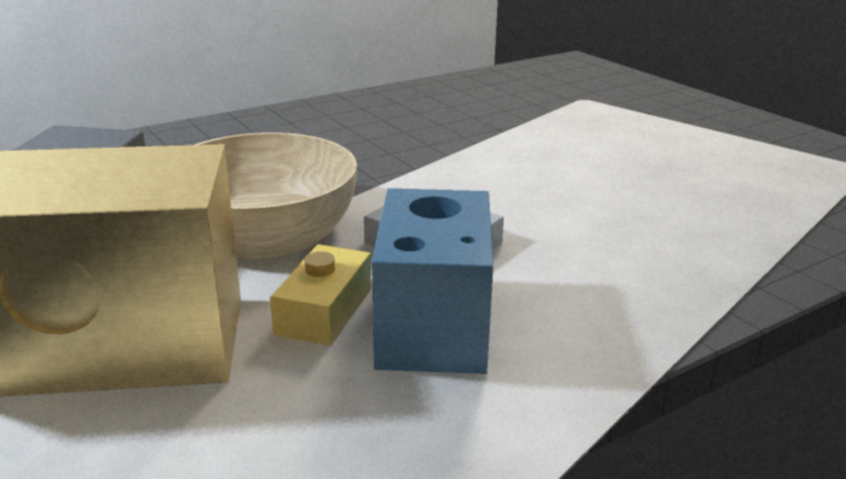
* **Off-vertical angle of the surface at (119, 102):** 0°
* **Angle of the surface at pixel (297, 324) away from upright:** 0°
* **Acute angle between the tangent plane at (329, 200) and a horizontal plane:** 87°
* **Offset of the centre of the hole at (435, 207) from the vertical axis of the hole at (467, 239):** 4.1 centimetres
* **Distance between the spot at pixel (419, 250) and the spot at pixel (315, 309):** 7.0 centimetres
